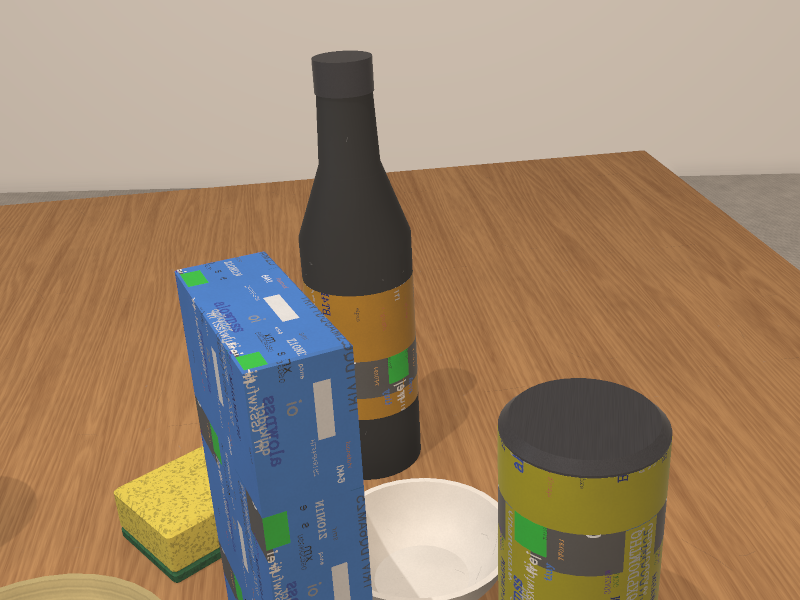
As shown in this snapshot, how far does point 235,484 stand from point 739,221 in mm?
2405

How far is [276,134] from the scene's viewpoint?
2.92 meters

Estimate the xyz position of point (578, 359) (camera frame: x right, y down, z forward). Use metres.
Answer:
(0.122, 0.041, 0.650)

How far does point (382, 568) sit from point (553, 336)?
0.884 feet

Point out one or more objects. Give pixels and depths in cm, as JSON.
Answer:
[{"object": "bowl", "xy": [431, 540], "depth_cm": 48.0}]

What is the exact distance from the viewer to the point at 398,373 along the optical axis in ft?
1.69

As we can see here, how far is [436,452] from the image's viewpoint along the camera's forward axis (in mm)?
559

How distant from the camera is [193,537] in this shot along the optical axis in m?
0.47

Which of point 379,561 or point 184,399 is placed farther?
point 184,399

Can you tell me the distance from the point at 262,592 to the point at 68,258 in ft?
1.94

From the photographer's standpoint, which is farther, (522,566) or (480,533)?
(480,533)

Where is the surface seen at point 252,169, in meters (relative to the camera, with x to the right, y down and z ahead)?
(-0.462, -0.409, 2.972)

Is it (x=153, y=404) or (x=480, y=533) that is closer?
(x=480, y=533)

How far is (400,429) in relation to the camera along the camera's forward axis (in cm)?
53.1

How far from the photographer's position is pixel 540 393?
1.247 feet

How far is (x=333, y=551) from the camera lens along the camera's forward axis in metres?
0.33

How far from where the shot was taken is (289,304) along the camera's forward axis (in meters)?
0.33

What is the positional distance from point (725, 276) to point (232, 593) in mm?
501
